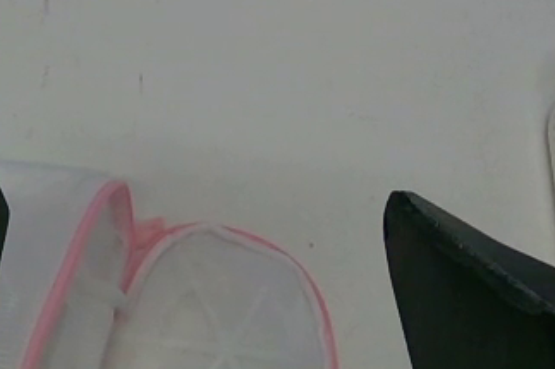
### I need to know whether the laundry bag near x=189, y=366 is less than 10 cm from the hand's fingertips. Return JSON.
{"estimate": false}

